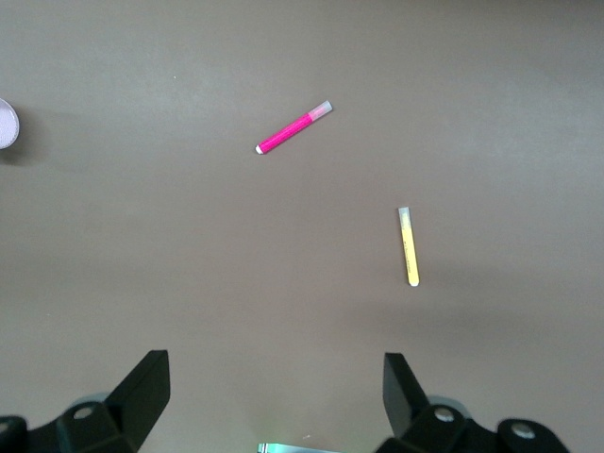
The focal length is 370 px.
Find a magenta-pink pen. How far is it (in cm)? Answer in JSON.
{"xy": [324, 109], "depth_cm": 56.0}
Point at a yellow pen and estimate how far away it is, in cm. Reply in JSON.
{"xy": [403, 211], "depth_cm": 58.8}
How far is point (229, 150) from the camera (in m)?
0.581
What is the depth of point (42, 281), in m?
0.627
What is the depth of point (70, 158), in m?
0.590
